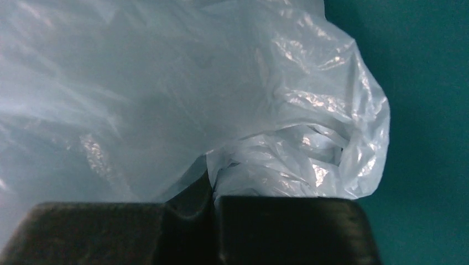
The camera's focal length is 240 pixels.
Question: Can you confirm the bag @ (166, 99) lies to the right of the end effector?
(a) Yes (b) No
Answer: b

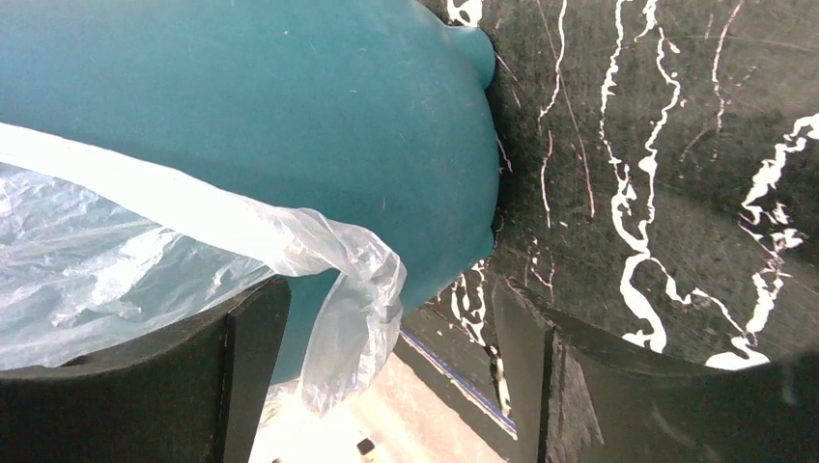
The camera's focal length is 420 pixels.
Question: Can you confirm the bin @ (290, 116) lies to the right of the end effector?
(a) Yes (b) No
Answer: b

